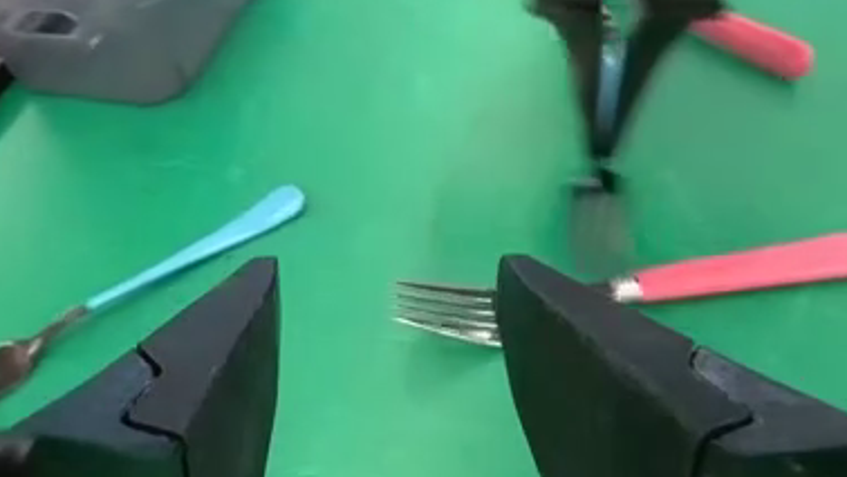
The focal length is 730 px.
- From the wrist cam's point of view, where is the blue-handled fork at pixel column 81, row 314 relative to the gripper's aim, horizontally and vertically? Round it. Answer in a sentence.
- Slide 5 inches to the left and 5 inches down.
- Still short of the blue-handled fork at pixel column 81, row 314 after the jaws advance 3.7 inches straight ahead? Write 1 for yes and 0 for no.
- 1
